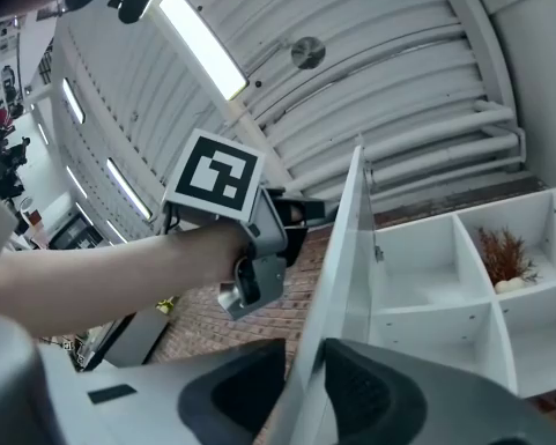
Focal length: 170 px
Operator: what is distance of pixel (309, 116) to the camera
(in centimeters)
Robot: The camera is 132.1 centimeters from pixel (309, 116).
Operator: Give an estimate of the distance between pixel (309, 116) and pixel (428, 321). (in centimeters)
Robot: ~151.5 centimeters
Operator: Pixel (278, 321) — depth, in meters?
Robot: That's 0.884 meters.
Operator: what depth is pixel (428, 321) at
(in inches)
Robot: Around 10.5 inches.
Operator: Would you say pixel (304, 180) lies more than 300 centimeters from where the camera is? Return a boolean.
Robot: false
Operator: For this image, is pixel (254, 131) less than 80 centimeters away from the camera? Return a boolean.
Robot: false
